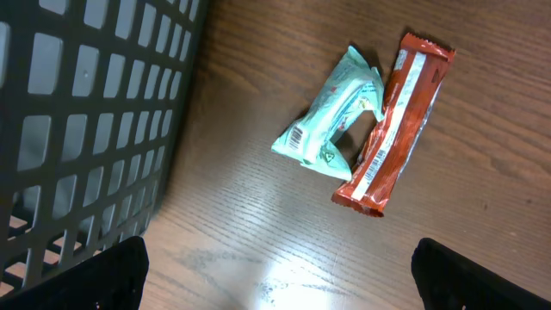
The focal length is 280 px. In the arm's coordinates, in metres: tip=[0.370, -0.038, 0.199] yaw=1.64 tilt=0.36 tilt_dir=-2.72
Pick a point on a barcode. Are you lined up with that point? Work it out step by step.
Barcode: at (297, 133)
Where the gripper would land: (302, 163)
Offset right in the picture: about -0.005 m
Offset up in the picture: about 0.035 m
Picture right, in the arm's axes = (cos(yaw), sin(yaw)) = (cos(1.64), sin(1.64)) = (-0.069, 0.998)
Picture up, in the arm's axes = (-sin(yaw), cos(yaw)) = (-0.998, -0.069)
Move = offset right * picture right + offset up * picture up = -0.005 * (-0.069, 0.998) + 0.035 * (-0.998, -0.069) = (-0.035, -0.007) m
New position = tip + move = (0.370, -0.038) + (-0.035, -0.007) = (0.335, -0.045) m
Length of the move = sqrt((-0.035)^2 + (-0.007)^2) = 0.036 m
Lined up (within 0.02 m)? 0.036 >= 0.02, so no
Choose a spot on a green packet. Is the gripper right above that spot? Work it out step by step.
Green packet: at (350, 94)
Where the gripper would land: (302, 163)
Offset right in the picture: about 0.042 m
Offset up in the picture: about 0.069 m
Picture right, in the arm's axes = (cos(yaw), sin(yaw)) = (cos(1.64), sin(1.64)) = (-0.069, 0.998)
Picture up, in the arm's axes = (-sin(yaw), cos(yaw)) = (-0.998, -0.069)
Move = offset right * picture right + offset up * picture up = 0.042 * (-0.069, 0.998) + 0.069 * (-0.998, -0.069) = (-0.072, 0.037) m
New position = tip + move = (0.370, -0.038) + (-0.072, 0.037) = (0.298, -0.001) m
Length of the move = sqrt((-0.072)^2 + 0.037^2) = 0.081 m
Lined up (within 0.02 m)? 0.081 >= 0.02, so no
